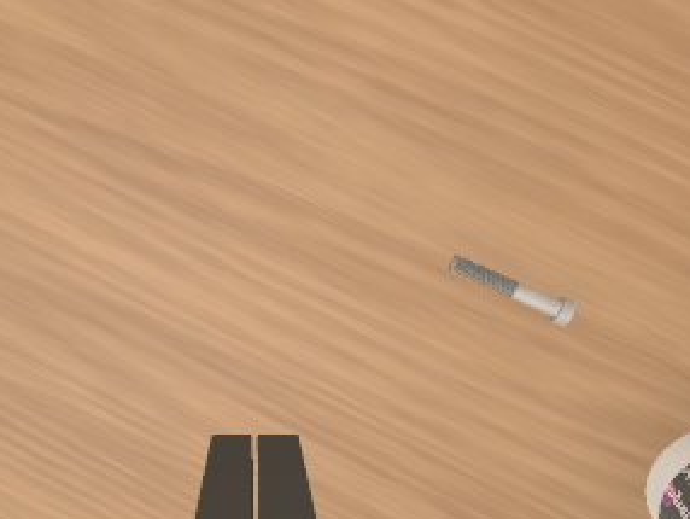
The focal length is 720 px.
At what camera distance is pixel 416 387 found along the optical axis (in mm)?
264

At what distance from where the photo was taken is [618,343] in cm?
25.5

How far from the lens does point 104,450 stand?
0.283 metres

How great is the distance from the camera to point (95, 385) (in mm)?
276

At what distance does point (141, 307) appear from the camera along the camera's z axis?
0.872 ft

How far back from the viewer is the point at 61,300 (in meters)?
0.268

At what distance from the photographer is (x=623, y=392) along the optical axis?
0.848ft

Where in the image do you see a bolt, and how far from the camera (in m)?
[517,290], 0.245 m

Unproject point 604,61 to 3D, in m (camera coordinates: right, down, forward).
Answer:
(0.078, -0.060, 0.233)

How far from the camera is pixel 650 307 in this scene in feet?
0.822
